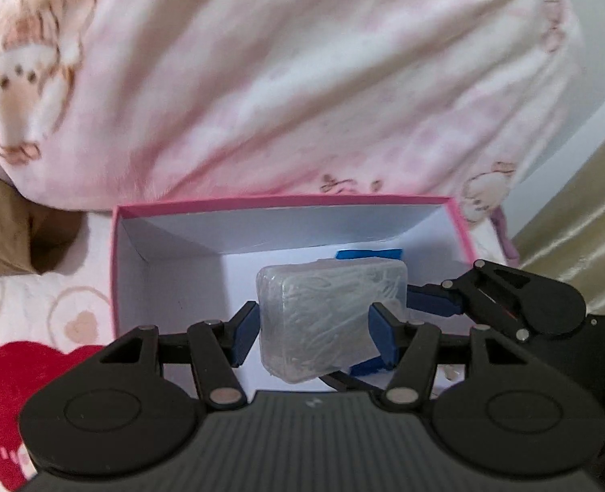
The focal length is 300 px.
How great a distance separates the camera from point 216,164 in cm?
22.5

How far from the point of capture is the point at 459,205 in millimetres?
330

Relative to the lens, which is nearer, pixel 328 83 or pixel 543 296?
pixel 543 296

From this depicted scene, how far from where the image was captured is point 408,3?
0.157 m

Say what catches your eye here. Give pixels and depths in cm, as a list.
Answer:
- box (285, 202): 21.1 cm
- case (332, 318): 15.2 cm

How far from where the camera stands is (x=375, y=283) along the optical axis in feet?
0.545

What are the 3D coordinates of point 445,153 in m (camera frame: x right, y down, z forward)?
(0.141, -0.091, 0.265)

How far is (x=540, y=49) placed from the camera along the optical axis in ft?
0.600

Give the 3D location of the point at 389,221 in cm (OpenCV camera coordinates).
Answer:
(8.5, -2.4, 28.5)

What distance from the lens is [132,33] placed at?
123 millimetres

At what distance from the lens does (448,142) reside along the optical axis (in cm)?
25.9

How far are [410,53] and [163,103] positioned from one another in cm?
18.4

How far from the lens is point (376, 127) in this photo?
0.245m

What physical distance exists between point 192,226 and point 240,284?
8.8 cm

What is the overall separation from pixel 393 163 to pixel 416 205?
4.7cm

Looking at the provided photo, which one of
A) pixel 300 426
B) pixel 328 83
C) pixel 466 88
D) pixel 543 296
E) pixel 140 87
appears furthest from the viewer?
pixel 466 88

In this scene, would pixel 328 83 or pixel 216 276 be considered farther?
pixel 216 276

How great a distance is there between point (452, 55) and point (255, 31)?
0.162 m
